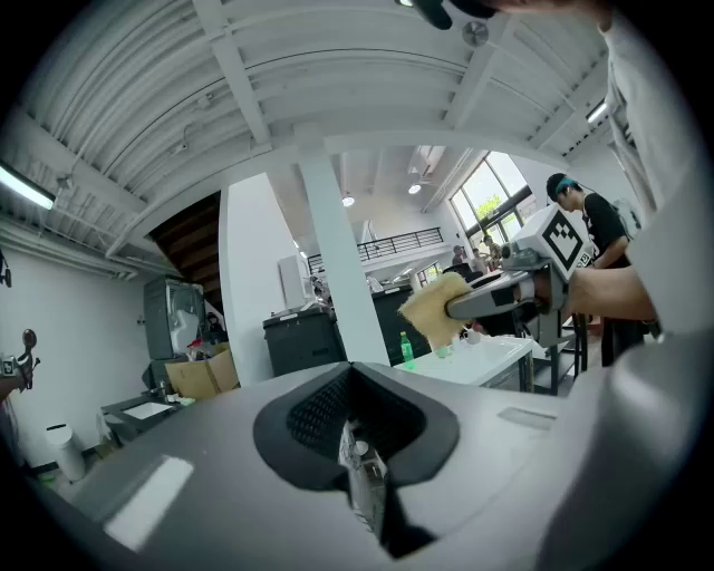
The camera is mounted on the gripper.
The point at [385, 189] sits 5.99m from the camera.
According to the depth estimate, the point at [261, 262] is 1.84m from the camera.
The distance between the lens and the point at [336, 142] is 1.26m.
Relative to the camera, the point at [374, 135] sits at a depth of 1.27m.
